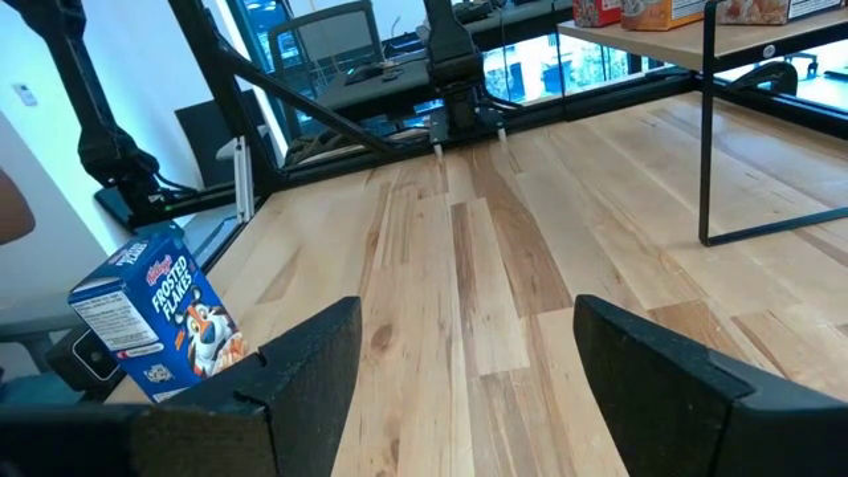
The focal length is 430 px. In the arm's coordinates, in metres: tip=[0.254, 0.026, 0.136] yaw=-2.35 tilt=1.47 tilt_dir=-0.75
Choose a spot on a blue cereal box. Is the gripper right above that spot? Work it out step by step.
Blue cereal box: pixel (146, 300)
Going straight down, the gripper lands: below the image
Gap right in the image ~ -0.218 m
Gap up in the image ~ 0.144 m
Image right, in the arm's axes = (cos(yaw), sin(yaw)) = (cos(-2.35), sin(-2.35)) = (-0.703, -0.711)
Image up, in the arm's axes = (-sin(yaw), cos(yaw)) = (0.711, -0.703)
Move = gap right * image right + gap up * image up = -0.218 * (-0.703, -0.711) + 0.144 * (0.711, -0.703) = (0.256, 0.054) m
Target = tip + move = (0.254, 0.026) + (0.256, 0.054) = (0.510, 0.080) m
Length of the move = sqrt(0.256**2 + 0.054**2) = 0.262 m
Lined up (within 0.02 m)? 0.262 >= 0.02, so no
